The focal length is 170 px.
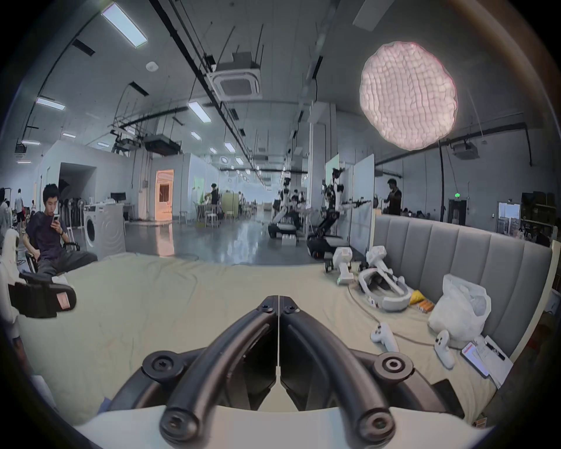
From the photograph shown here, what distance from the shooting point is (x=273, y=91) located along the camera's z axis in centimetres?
462.8

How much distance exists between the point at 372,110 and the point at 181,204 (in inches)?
281.44

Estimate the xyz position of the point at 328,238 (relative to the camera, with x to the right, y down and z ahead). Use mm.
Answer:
(801, 221, 2677)

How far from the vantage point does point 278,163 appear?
7582 mm

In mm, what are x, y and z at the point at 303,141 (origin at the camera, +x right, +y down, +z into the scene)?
(992, -3672, 6690)

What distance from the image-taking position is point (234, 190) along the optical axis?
23.047 ft

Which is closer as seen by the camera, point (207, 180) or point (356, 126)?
point (356, 126)

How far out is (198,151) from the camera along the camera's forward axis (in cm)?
686.7

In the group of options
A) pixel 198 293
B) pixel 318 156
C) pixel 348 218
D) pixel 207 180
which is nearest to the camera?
pixel 198 293

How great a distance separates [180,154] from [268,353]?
7945 mm

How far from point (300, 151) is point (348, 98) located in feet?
10.34

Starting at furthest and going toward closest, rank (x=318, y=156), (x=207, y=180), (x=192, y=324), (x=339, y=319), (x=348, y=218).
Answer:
(x=207, y=180), (x=318, y=156), (x=348, y=218), (x=339, y=319), (x=192, y=324)

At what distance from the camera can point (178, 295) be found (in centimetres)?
58.1

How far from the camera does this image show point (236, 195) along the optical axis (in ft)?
21.99

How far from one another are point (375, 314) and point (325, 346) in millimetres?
647

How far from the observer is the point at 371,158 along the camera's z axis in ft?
7.77

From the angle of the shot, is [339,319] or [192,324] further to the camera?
[339,319]

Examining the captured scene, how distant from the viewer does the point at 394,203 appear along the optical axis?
133.80 inches

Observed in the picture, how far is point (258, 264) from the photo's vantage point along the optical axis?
93.25 inches

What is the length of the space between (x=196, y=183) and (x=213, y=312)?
7.31 m

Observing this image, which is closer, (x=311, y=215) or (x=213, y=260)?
(x=213, y=260)

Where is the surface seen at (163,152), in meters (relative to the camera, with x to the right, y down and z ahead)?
(-5.073, -3.112, 5.574)

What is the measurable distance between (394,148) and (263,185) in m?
6.56
